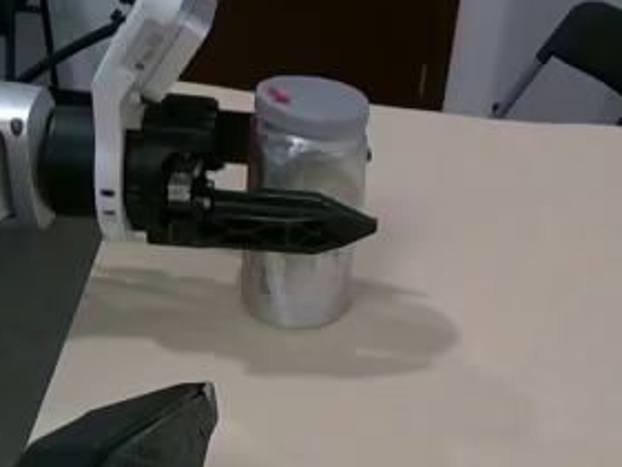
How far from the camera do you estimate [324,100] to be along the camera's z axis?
15.06 inches

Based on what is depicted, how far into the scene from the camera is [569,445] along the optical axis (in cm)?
34.9

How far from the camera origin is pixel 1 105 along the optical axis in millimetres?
368

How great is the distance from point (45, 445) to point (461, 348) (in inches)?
13.59

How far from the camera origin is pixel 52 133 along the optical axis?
1.210 ft

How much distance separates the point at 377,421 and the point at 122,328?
124 millimetres

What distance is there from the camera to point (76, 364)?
375 mm

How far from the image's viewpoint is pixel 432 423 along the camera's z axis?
357 mm

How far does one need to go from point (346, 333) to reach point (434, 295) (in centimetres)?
6.3

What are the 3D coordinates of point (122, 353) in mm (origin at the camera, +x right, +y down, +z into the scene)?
(-79, 52, 385)

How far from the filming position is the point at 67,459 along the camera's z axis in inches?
2.98

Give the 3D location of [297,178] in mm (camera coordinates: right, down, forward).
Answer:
(-5, -23, 380)

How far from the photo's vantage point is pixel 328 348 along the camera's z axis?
400 millimetres

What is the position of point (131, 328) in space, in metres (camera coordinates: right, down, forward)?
(-0.079, 0.043, 0.402)

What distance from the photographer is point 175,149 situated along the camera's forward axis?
360 millimetres
